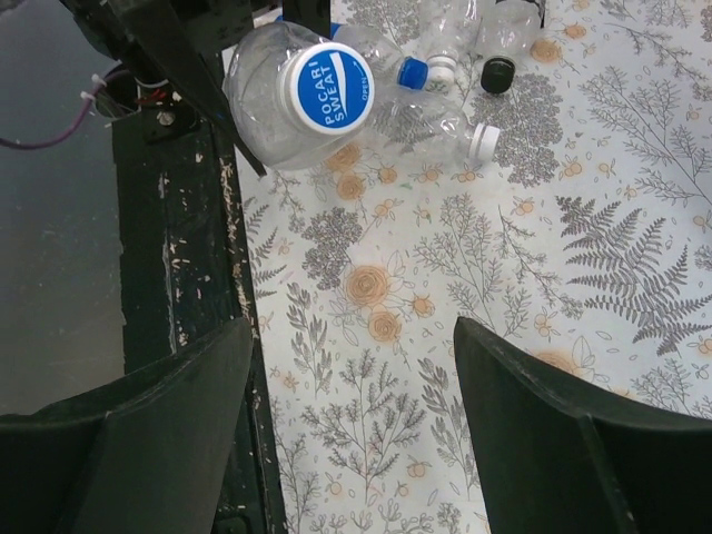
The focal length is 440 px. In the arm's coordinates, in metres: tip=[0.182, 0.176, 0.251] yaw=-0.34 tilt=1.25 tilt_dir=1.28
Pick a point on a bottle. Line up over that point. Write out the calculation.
Bottle: pixel (513, 22)
Going straight down, the gripper lands at: (404, 394)
Error right in the picture ≈ 0.122 m
Error up in the picture ≈ 0.332 m
Picture right, in the arm's axes = (cos(yaw), sin(yaw)) = (cos(-0.34), sin(-0.34)) = (0.943, -0.333)
Picture up, in the arm's axes = (-sin(yaw), cos(yaw)) = (0.333, 0.943)
Move = error right · picture right + error up · picture up = 0.122 · (0.943, -0.333) + 0.332 · (0.333, 0.943) = (0.226, 0.272) m
New position = tip + move = (0.182, 0.176) + (0.226, 0.272) = (0.408, 0.448) m
Length of the move = √(0.226² + 0.272²) = 0.354 m
Lined up before the move (within 0.02 m)? 0.354 ≥ 0.02, so no
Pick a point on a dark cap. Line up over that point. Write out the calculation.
Dark cap: pixel (497, 72)
Going straight down, the gripper lands at: (404, 394)
Error right in the picture ≈ 0.105 m
Error up in the picture ≈ 0.288 m
Picture right, in the arm's axes = (cos(yaw), sin(yaw)) = (cos(-0.34), sin(-0.34)) = (0.943, -0.333)
Picture up, in the arm's axes = (-sin(yaw), cos(yaw)) = (0.333, 0.943)
Move = error right · picture right + error up · picture up = 0.105 · (0.943, -0.333) + 0.288 · (0.333, 0.943) = (0.195, 0.237) m
New position = tip + move = (0.182, 0.176) + (0.195, 0.237) = (0.377, 0.413) m
Length of the move = √(0.195² + 0.237²) = 0.307 m
Lined up before the move (within 0.02 m)? 0.307 ≥ 0.02, so no
